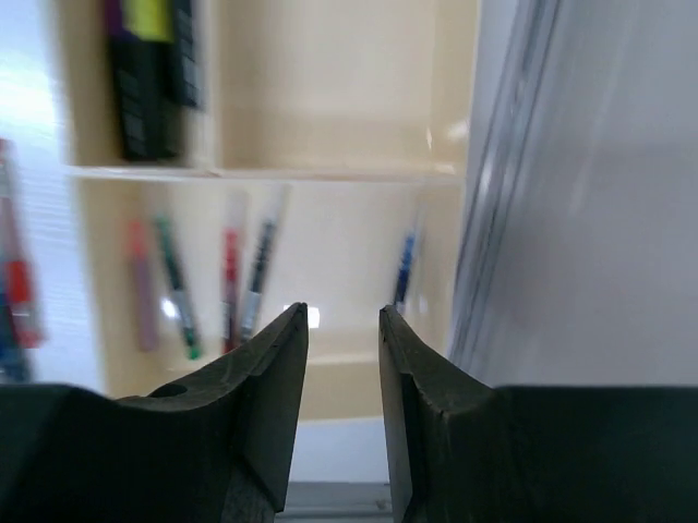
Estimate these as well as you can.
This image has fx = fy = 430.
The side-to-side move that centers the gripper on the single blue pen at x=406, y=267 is 4.3 cm right.
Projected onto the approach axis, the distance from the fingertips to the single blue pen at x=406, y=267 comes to 13.3 cm.
